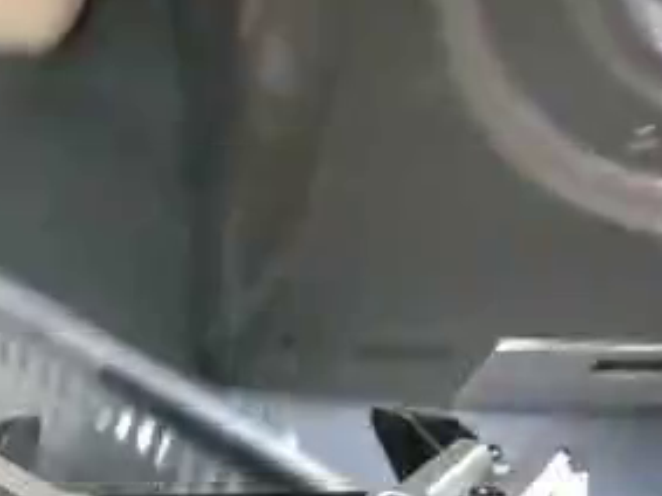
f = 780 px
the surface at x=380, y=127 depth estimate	42.8cm.
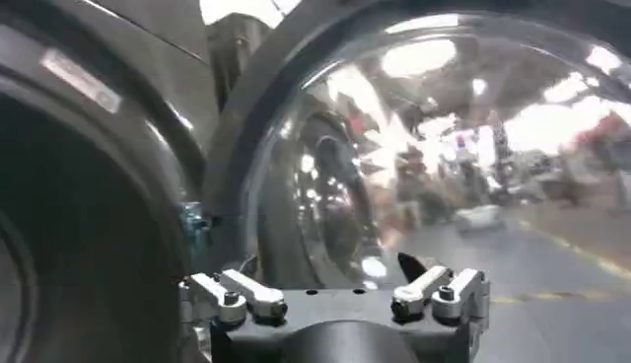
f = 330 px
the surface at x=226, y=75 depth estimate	60.8cm.
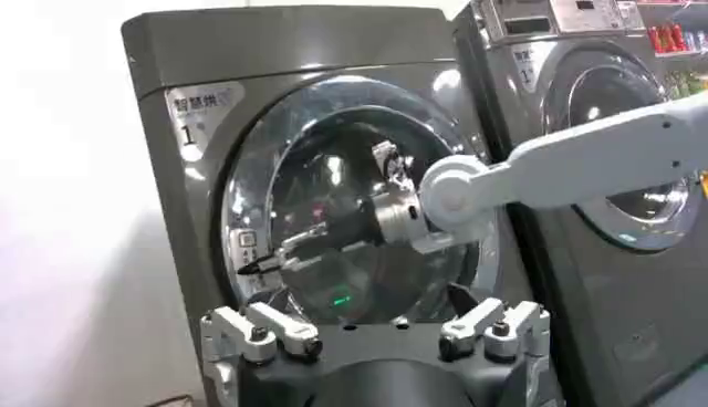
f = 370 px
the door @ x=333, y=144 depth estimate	70.2cm.
